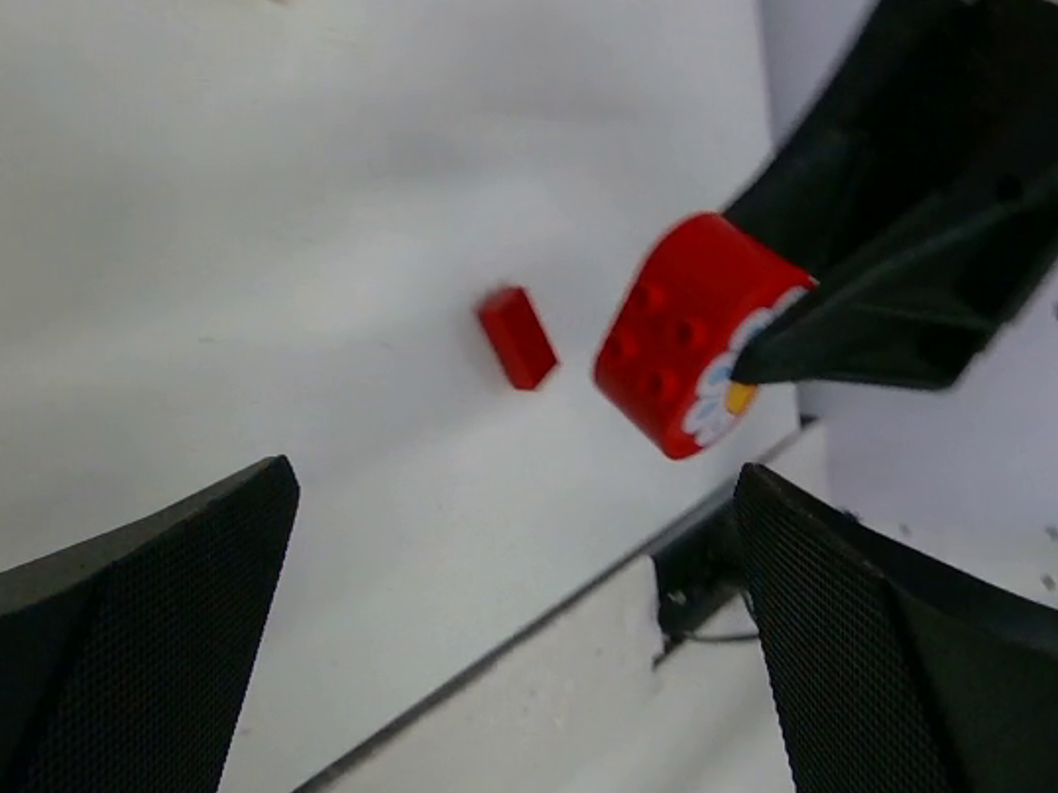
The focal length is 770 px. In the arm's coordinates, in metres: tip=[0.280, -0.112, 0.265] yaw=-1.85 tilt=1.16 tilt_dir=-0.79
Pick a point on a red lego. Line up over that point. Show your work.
Red lego: at (708, 288)
Spot straight below the gripper: (72, 436)
Gap right in the picture ≈ 0.061 m
Gap up in the picture ≈ 0.044 m
Picture right, in the arm's axes = (cos(yaw), sin(yaw)) = (cos(-1.85), sin(-1.85)) = (-0.276, -0.961)
Picture up, in the arm's axes = (-sin(yaw), cos(yaw)) = (0.961, -0.276)
Move = gap right × picture right + gap up × picture up = 0.061 × (-0.276, -0.961) + 0.044 × (0.961, -0.276) = (0.025, -0.071) m
New position = tip + move = (0.280, -0.112) + (0.025, -0.071) = (0.305, -0.183) m
Distance to move = √(0.025² + (-0.071)²) = 0.075 m
Lined up to begin with (within 0.02 m)? 0.075 ≥ 0.02, so no
